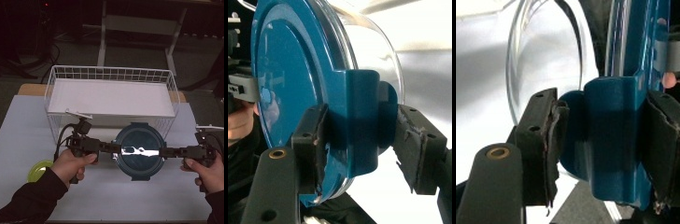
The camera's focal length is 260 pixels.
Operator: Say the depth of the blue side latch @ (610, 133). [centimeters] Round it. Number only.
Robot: 10
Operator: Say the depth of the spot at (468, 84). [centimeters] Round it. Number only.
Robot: 28
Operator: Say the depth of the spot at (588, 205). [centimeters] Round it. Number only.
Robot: 142
